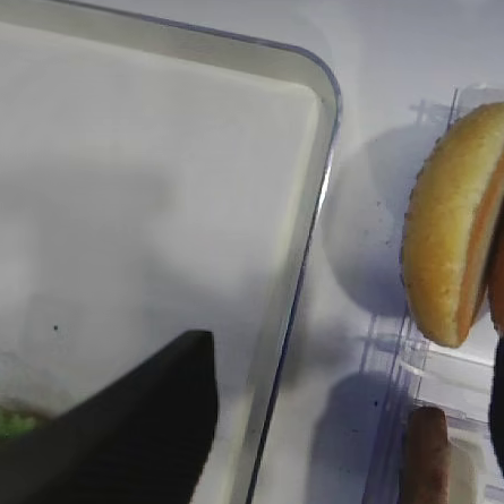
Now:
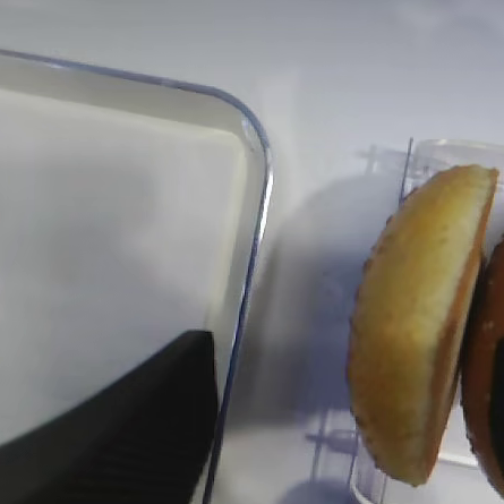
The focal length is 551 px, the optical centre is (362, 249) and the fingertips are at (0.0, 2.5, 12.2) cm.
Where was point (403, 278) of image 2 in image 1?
[449, 172]
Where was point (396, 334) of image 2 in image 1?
[443, 211]
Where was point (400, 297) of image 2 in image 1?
[446, 185]
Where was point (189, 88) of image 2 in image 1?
[278, 47]
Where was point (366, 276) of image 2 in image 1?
[419, 180]
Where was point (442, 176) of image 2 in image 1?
[481, 106]
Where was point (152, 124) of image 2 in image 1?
[243, 78]
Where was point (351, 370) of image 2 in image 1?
[404, 248]
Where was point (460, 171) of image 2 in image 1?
[496, 104]
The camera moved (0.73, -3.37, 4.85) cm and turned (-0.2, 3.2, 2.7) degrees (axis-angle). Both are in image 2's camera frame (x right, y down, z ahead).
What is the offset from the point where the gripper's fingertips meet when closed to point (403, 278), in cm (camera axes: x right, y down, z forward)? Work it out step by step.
Match in image 1: (449, 172)
Lens distortion: small
Without the rotation = (449, 172) rotated by (0.2, -3.2, -2.7) degrees = (414, 167)
Parallax in y = 167 − 278 = -111 px
Pixels from centre = 167 − 249 = -82 px
Depth = (focal length × move down − pixels from centre × move ahead) / parallax = (551 × (-3.37) − (-82) × 4.85) / (-111) = (-1856.87 − (-397.7)) / (-111) = -1459.17 / (-111) = 13.1 cm
Right of the camera = (x − centre x) × depth / focal length = (403 − 362) × 13.1 / 551 = 1.0 cm
Down from the camera = (y − centre y) × depth / focal length = (278 − 249) × 13.1 / 551 = 0.7 cm
Offset = (right, down, depth) − fingertips = (1.0, 0.7, 13.1) − (0.0, 2.5, 12.2) = (1.0, -1.8, 0.9) cm
Between the fingers? no
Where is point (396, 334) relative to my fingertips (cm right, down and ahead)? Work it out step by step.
Match in image 1: (443, 211)
Lens distortion: small
Without the rotation = (443, 211) rotated by (0.2, -3.2, -2.7) degrees = (410, 206)
Parallax in y = 206 − 334 = -128 px
Pixels from centre = 206 − 249 = -43 px
Depth = (focal length × move down − pixels from centre × move ahead) / parallax = (551 × (-3.37) − (-43) × 4.85) / (-128) = (-1856.87 − (-208.55)) / (-128) = -1648.32 / (-128) = 12.9 cm
Right of the camera = (x − centre x) × depth / focal length = (396 − 362) × 12.9 / 551 = 0.8 cm
Down from the camera = (y − centre y) × depth / focal length = (334 − 249) × 12.9 / 551 = 2.0 cm
Offset = (right, down, depth) − fingertips = (0.8, 2.0, 12.9) − (0.0, 2.5, 12.2) = (0.8, -0.5, 0.7) cm
Between the fingers? maybe
